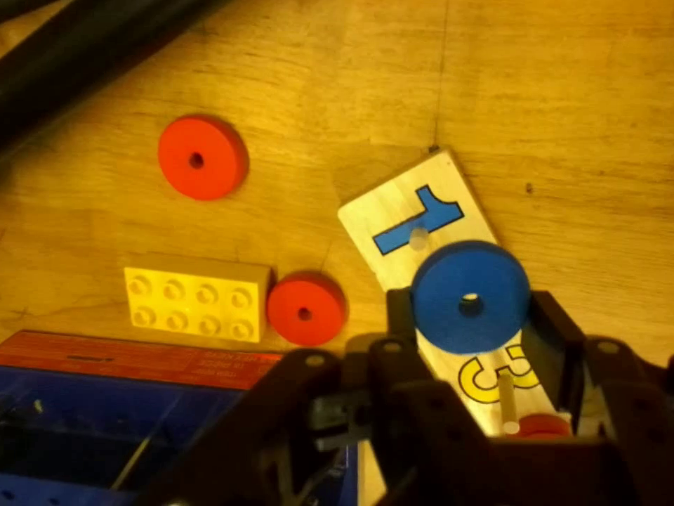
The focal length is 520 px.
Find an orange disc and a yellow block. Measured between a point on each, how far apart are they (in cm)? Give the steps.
Orange disc: at (201, 153), depth ~ 21.6 cm
Yellow block: at (201, 301), depth ~ 23.1 cm
Difference in the image plane ~ 6.3 cm
Depth difference = 23.1 - 21.6 = 1.5 cm
Distance = sqrt(difference in the image plane**2 + depth difference**2) = sqrt(6.3**2 + 1.5**2) = 6.5 cm
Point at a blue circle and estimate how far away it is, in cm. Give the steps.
Position in the image: (467, 324)
Opposite edges: (464, 241), (477, 353)
Apparent size = sqrt((477 - 464)**2 + (353 - 241)**2) = 113 px
Physical size ~ 3.6 cm
Distance = focal length * physical size / apparent size = 520 * 3.6 / 113 = 16.6 cm
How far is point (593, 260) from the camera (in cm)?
22.0
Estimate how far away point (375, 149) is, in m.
0.215
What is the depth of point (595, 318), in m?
0.231
